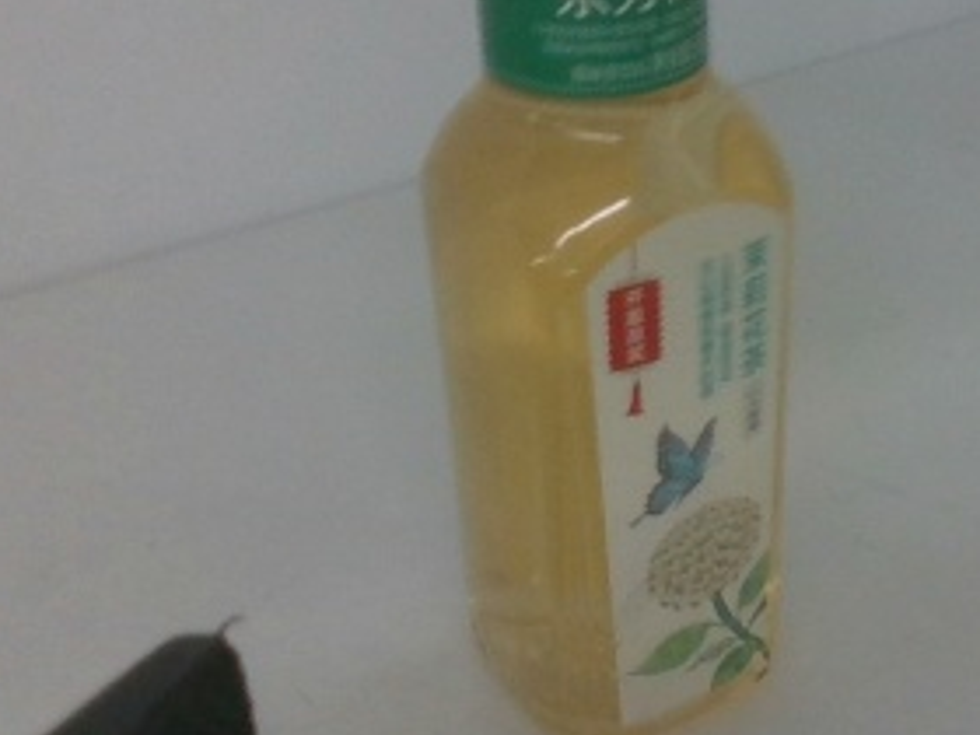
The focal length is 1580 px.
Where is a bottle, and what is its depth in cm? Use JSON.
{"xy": [607, 260], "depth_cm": 27.1}
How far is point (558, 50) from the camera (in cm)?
26.3
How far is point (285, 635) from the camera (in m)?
0.371
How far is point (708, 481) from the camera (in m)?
0.309
